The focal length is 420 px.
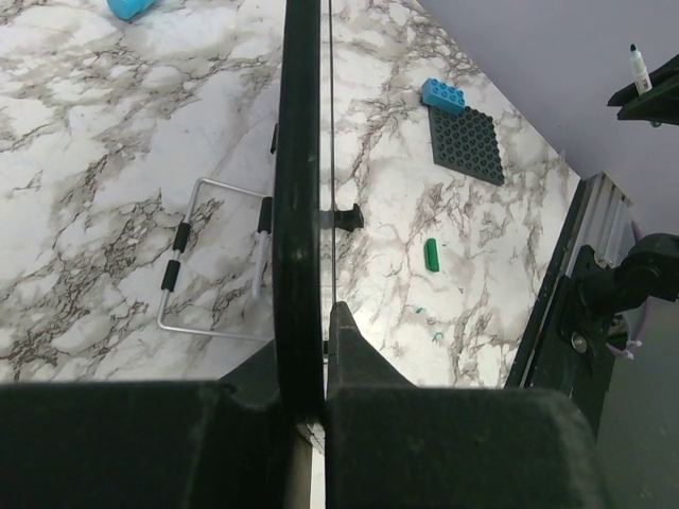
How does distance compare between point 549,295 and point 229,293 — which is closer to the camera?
point 229,293

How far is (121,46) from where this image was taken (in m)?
0.41

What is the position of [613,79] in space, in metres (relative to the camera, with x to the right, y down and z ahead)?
(0.448, -0.298, 0.679)

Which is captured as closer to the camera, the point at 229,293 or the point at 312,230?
the point at 312,230

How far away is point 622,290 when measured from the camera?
549 millimetres

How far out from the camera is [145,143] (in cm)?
38.9

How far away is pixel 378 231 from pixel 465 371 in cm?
18.9

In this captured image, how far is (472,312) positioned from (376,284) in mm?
140

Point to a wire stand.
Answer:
[203,266]

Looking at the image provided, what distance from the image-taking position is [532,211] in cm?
65.2

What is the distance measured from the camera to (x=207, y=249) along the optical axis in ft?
1.25

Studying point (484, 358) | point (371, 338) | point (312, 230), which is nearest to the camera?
point (312, 230)

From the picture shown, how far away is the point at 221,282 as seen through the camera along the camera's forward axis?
0.38 m

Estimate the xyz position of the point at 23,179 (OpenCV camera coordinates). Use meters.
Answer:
(-0.256, -0.064, 0.330)

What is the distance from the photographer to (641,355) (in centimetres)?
64.5

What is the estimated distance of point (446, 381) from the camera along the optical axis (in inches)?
17.98

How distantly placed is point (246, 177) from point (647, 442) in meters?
0.65

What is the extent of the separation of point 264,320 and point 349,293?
3.86 inches
